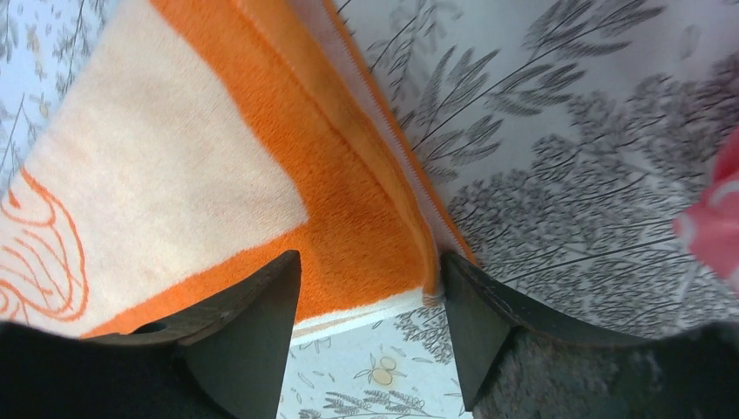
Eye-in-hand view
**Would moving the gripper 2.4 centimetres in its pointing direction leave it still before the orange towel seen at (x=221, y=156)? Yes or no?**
Yes.

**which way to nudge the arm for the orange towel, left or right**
Left.

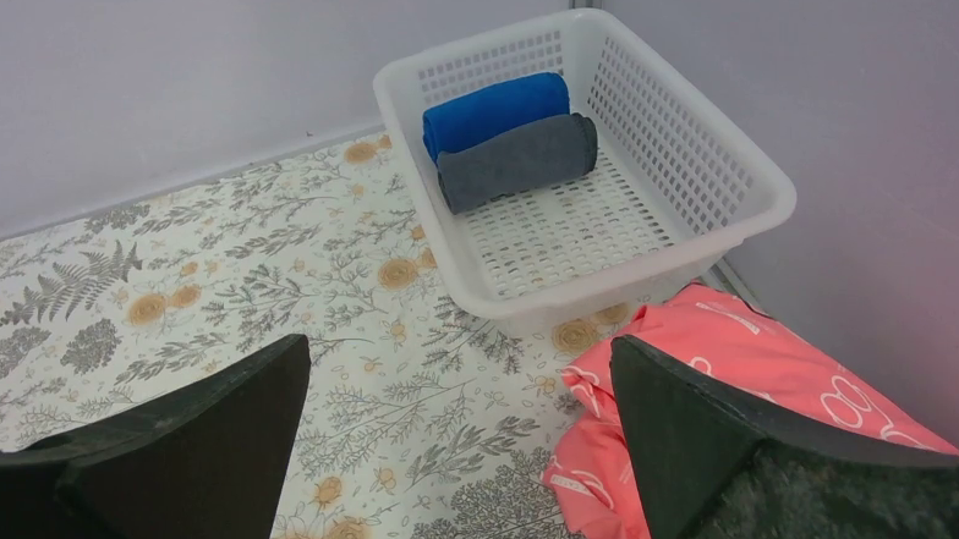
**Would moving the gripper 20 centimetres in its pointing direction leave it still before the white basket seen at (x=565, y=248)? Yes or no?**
Yes.

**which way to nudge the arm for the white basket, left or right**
Right.

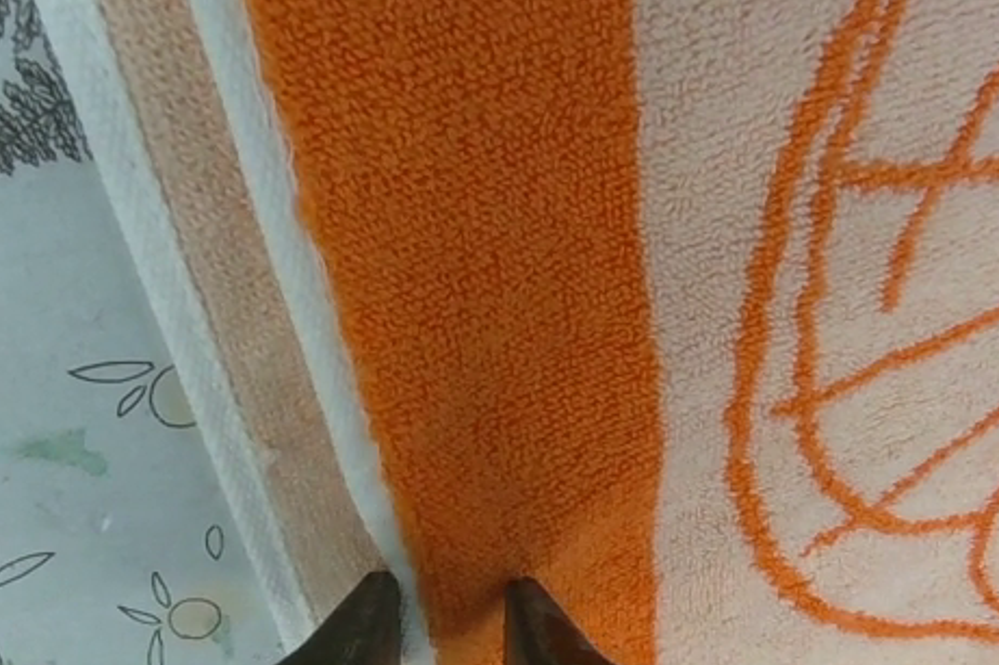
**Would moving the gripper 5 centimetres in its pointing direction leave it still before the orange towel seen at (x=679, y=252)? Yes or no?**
No.

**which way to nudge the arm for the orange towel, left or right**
Right.

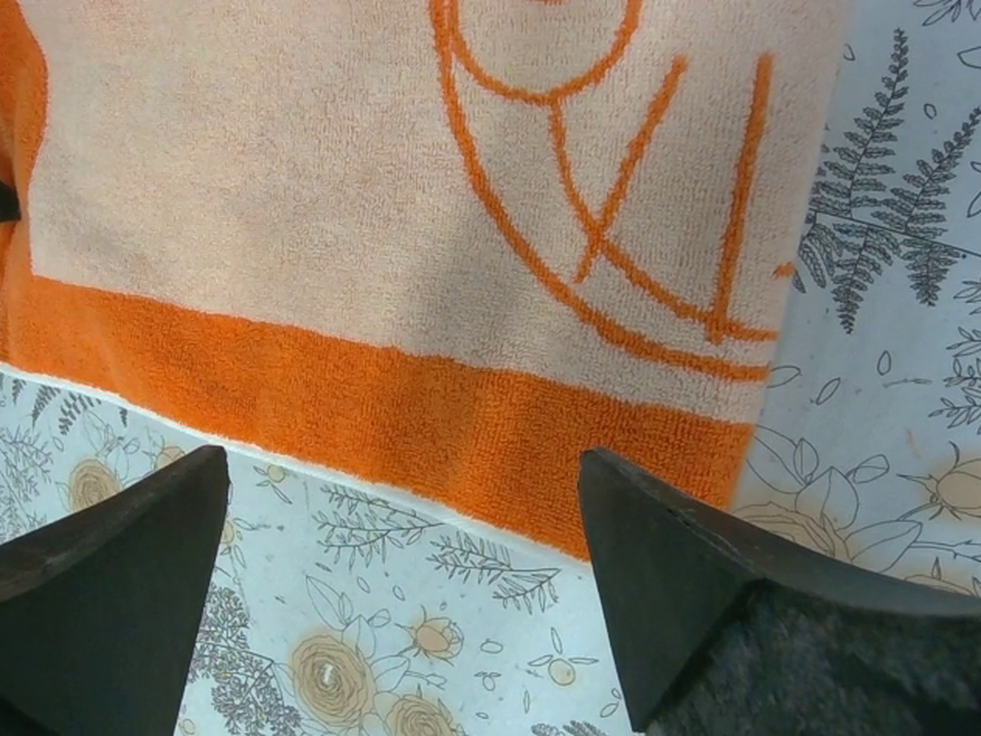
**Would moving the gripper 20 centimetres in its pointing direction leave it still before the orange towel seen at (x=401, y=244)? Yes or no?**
No.

